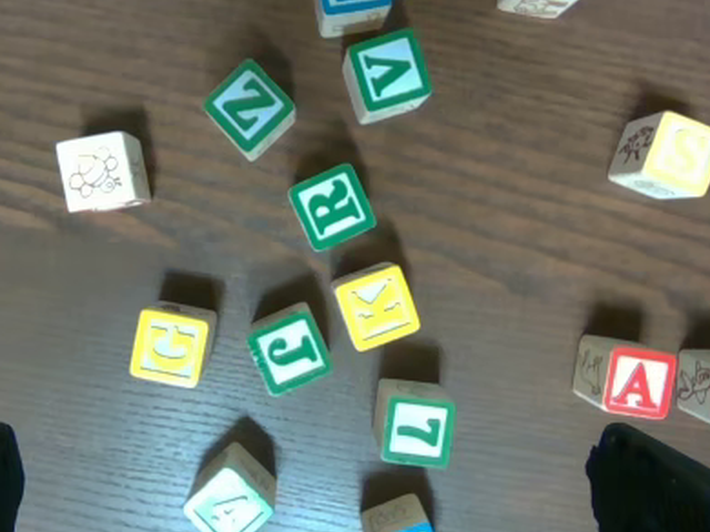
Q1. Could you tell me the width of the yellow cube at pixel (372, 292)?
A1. Maybe 3.0 centimetres.

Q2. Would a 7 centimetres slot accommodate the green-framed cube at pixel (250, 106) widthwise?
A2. Yes

